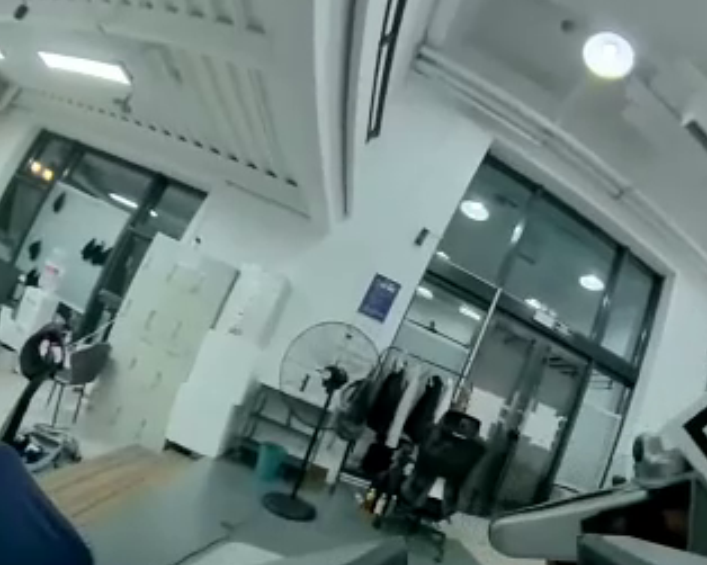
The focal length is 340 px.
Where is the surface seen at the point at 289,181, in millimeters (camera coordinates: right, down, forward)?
(-704, -1078, 3942)

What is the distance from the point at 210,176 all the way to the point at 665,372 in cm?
647.3

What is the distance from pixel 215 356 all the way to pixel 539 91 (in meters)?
5.078

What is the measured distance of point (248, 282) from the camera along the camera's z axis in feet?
11.118

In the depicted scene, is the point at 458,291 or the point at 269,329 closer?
the point at 269,329

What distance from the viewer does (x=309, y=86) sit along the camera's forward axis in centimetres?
197.0

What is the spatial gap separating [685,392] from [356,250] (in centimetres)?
522.8

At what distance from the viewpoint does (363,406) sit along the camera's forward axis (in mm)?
3272

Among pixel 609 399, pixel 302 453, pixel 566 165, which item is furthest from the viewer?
pixel 566 165

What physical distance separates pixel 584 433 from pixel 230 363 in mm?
4314

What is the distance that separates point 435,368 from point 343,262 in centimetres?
151.6

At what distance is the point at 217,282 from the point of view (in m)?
3.296

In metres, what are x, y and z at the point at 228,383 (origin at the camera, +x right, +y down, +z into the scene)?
(-1.101, 0.806, 2.989)

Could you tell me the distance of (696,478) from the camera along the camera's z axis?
88 mm

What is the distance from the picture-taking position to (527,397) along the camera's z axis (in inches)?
143.56

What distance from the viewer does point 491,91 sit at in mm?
3900

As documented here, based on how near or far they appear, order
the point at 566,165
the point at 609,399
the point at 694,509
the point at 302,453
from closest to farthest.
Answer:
the point at 694,509 < the point at 302,453 < the point at 609,399 < the point at 566,165

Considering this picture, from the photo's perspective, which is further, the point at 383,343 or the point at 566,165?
the point at 566,165

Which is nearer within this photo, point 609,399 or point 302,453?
point 302,453

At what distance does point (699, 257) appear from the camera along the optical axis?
140.08 inches

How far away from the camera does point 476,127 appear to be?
4.339m

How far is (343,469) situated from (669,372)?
480.1cm

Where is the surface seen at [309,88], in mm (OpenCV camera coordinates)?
(-298, -1078, 1989)
